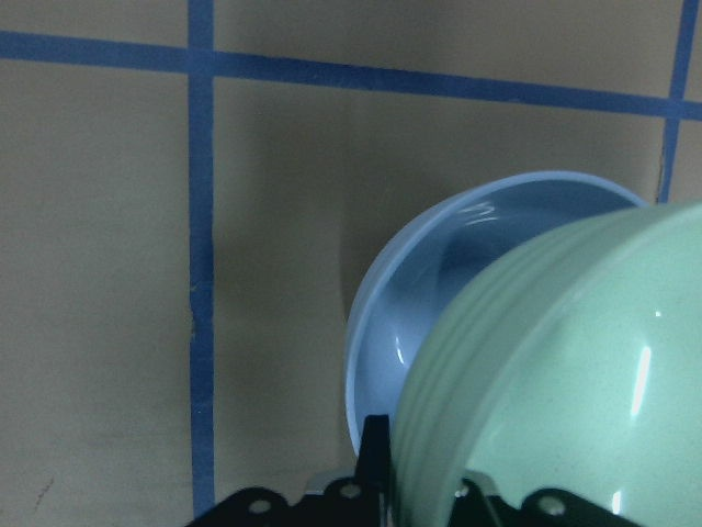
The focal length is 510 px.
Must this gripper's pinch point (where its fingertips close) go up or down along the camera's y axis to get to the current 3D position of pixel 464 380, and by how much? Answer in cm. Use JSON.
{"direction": "up", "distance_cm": 3.1}

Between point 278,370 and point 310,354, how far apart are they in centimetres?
1.7

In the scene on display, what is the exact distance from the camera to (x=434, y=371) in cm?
12.8

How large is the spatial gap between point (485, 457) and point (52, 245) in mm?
186

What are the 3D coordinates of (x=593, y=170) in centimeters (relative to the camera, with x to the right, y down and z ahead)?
(12.4, -4.9, 26.3)

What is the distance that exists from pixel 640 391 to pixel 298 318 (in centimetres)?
14.1

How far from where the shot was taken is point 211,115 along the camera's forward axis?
0.695 ft

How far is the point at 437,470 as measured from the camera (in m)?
0.109

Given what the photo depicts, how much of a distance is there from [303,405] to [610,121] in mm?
211

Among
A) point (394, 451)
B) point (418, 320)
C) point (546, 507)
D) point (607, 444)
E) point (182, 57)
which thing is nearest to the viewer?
point (546, 507)

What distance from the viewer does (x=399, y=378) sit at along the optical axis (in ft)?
0.780

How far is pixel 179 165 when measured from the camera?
0.697 ft

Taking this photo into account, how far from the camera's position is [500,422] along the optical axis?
0.564 feet

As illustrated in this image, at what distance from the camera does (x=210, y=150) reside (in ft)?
0.704

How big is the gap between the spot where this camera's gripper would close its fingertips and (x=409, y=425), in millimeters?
38

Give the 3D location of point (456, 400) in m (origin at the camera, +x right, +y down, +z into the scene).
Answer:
(0.023, 0.030, 0.114)

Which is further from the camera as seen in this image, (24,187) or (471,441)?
(24,187)

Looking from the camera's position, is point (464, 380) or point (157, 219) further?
point (157, 219)

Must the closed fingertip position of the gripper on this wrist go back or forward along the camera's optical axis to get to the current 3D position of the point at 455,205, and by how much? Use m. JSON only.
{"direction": "forward", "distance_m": 0.023}

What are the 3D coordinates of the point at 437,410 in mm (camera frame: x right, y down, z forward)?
(19, 34, 119)

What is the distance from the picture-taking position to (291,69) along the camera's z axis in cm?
21.6

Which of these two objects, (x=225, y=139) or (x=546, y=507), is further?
(x=225, y=139)

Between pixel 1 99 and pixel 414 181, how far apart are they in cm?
17.0

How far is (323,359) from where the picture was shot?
24.6cm

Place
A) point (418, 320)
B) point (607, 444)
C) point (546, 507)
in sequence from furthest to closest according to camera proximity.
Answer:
point (418, 320)
point (607, 444)
point (546, 507)

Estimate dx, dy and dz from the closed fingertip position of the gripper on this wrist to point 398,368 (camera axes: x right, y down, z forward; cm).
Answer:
(0.8, -0.9, 7.7)

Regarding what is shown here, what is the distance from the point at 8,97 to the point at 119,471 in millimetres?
165
